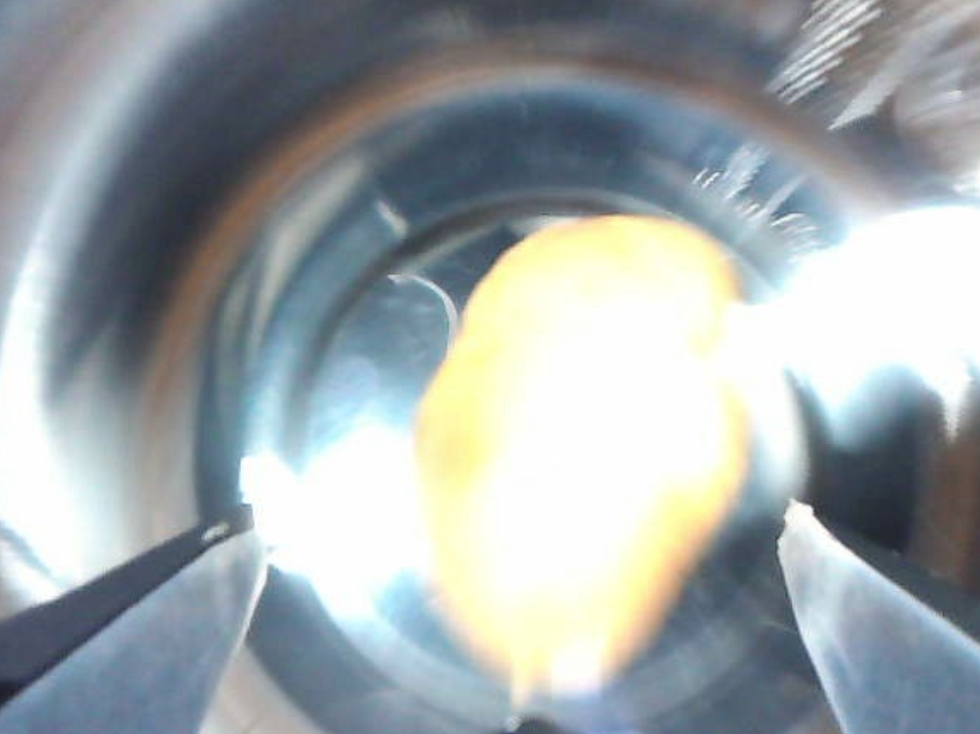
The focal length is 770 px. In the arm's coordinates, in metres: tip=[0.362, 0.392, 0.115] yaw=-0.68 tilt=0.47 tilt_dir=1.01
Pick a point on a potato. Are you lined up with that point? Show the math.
Potato: at (579, 461)
Where the gripper would land: (523, 521)
Gap right in the picture ≈ 0.010 m
Gap up in the picture ≈ 0.010 m
Picture right, in the arm's axes = (cos(yaw), sin(yaw)) = (cos(-0.68), sin(-0.68)) = (0.778, -0.629)
Picture up, in the arm's axes = (-sin(yaw), cos(yaw)) = (0.629, 0.778)
Move = gap right · picture right + gap up · picture up = 0.010 · (0.778, -0.629) + 0.010 · (0.629, 0.778) = (0.014, 0.001) m
Target = tip + move = (0.362, 0.392) + (0.014, 0.001) = (0.376, 0.393) m
Distance to move = √(0.014² + 0.001²) = 0.014 m
Lined up (within 0.02 m)? 0.014 < 0.02, so yes
